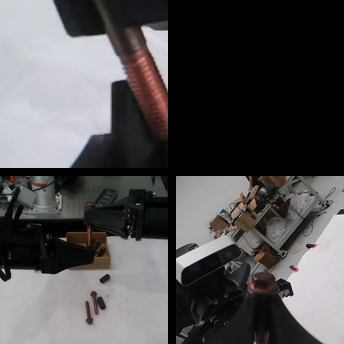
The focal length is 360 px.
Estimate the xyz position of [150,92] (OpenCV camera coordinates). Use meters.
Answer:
(0.019, 0.003, 0.103)

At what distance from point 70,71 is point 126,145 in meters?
0.48

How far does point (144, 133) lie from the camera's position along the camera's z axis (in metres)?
0.11

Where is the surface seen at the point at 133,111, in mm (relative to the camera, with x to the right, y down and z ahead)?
(16, 9, 115)

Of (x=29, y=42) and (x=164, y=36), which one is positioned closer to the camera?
(x=29, y=42)

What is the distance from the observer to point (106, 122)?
0.54 m

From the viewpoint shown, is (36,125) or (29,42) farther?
(29,42)

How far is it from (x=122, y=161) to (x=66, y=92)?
0.44 m

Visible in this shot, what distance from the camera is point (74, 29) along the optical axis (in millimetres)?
104

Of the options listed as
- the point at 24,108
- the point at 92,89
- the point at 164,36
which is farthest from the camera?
the point at 164,36

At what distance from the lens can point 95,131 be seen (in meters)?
0.52

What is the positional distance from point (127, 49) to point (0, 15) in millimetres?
562

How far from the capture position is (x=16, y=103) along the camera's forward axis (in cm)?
50.3

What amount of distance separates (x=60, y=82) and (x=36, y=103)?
64 mm

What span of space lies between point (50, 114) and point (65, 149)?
5.8 cm

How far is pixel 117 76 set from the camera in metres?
0.63

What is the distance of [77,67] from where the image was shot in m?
0.61

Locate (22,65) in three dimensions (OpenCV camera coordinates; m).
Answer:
(-0.091, -0.028, 0.562)

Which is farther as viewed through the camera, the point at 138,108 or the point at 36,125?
the point at 36,125

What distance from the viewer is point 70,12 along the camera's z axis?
0.336 ft

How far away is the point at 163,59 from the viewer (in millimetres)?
732

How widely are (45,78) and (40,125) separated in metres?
0.09

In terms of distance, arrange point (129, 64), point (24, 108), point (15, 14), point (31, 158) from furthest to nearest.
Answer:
point (15, 14)
point (24, 108)
point (31, 158)
point (129, 64)
